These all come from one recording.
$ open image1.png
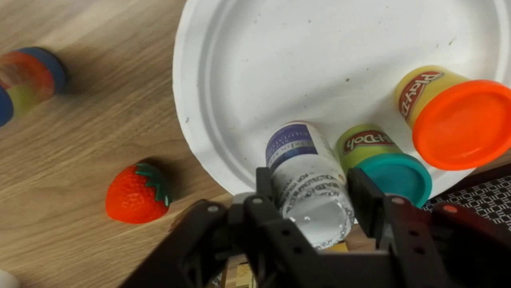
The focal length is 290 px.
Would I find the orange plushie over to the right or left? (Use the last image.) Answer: Left.
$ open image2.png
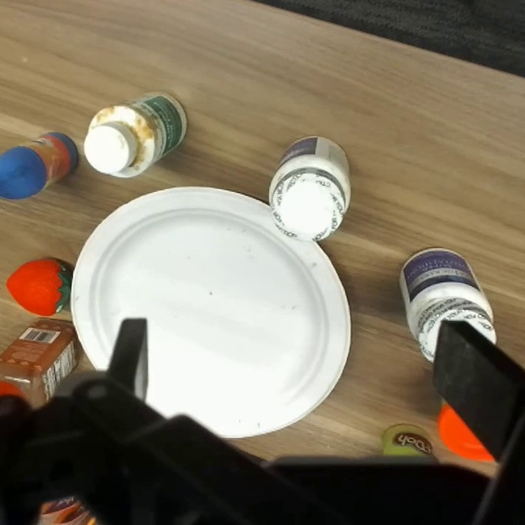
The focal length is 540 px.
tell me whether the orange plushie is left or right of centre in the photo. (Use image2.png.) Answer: Left.
